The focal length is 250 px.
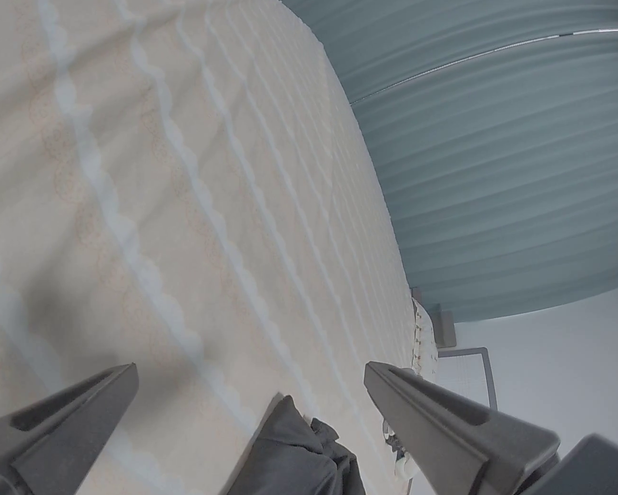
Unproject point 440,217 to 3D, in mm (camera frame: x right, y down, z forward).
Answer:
(851, -186, 1550)

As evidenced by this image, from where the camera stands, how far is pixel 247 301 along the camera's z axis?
0.681 feet

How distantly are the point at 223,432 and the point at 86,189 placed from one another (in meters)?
0.193

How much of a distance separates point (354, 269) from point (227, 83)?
15.47 inches

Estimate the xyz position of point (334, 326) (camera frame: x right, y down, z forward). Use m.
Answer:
(0.040, 0.117, 0.364)

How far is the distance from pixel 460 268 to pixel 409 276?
14.30 inches

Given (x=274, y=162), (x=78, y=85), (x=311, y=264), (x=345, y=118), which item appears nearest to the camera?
(x=78, y=85)

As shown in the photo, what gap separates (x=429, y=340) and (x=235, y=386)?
1.379 meters

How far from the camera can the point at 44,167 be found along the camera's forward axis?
0.251 feet

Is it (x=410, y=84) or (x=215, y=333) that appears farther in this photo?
(x=410, y=84)

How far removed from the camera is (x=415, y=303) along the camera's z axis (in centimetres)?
152.1

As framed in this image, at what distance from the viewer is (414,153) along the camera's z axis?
143.4 centimetres

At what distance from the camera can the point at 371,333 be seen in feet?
1.816

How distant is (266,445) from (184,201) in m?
0.211

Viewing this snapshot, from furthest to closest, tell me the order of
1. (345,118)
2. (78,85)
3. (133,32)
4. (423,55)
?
(423,55) > (345,118) > (133,32) > (78,85)

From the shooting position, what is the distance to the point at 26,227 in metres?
0.068

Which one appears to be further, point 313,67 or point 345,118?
point 345,118

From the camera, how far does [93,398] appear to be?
0.048 meters

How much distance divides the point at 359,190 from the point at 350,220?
0.713 ft

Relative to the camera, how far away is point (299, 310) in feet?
0.930

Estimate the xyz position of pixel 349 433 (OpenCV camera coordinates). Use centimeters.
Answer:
(8.3, 31.0, 36.5)

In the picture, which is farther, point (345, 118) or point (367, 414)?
point (345, 118)

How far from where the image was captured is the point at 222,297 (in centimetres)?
18.3
